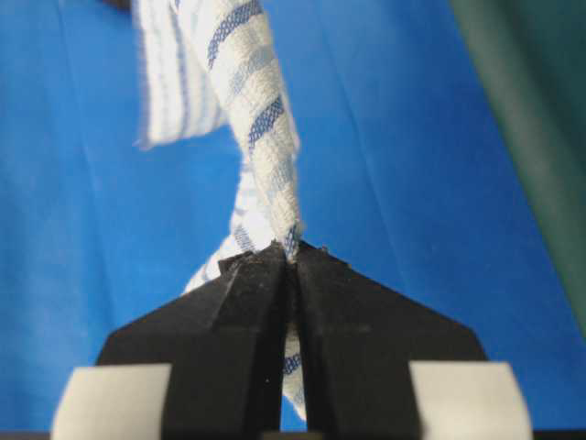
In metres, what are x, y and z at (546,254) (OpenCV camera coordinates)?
(0.261, 0.026, 0.605)

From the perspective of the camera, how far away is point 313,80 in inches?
25.79

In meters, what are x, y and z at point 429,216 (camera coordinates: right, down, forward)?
(0.144, -0.012, 0.611)

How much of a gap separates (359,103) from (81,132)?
0.296m

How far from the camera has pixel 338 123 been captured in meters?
0.639

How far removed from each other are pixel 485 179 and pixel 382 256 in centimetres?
14.5

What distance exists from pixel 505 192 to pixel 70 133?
457mm

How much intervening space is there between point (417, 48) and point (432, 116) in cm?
8.9

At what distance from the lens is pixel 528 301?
0.587 m

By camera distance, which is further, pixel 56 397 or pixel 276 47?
pixel 276 47

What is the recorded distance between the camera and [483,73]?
2.171ft

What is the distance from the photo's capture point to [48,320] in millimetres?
549

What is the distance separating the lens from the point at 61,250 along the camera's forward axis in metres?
0.572

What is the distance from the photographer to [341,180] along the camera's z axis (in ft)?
2.027

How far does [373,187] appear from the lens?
617 millimetres

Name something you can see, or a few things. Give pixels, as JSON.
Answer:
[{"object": "cloth", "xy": [257, 111]}]
